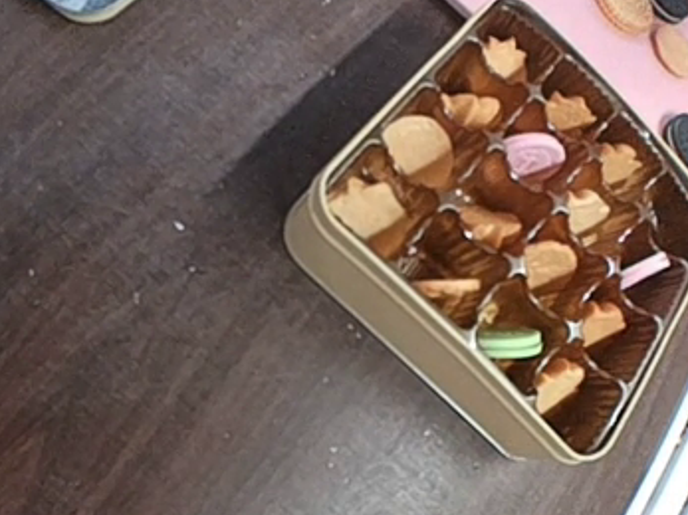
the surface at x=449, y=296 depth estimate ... 0.293m
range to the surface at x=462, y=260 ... 0.302m
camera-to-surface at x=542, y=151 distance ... 0.330m
